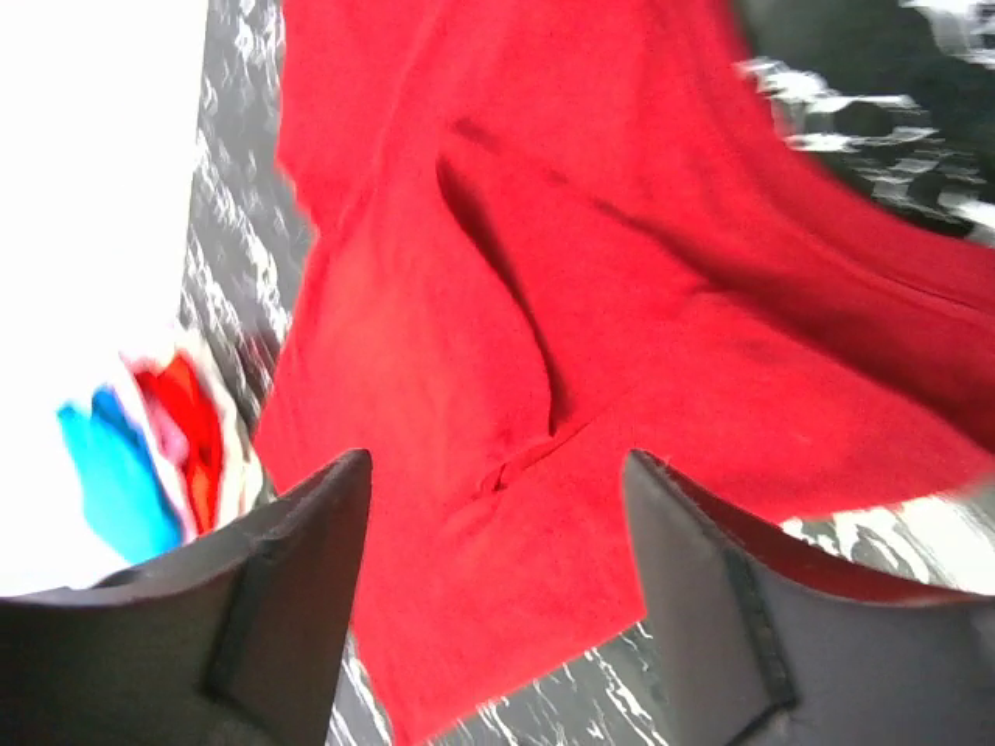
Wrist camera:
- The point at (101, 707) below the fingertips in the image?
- Yes.
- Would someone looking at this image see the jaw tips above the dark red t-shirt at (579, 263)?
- No.
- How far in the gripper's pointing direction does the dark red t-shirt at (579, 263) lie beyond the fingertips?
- Approx. 14.9 centimeters.
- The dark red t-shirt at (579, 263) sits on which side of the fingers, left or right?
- For the dark red t-shirt at (579, 263), it's right.
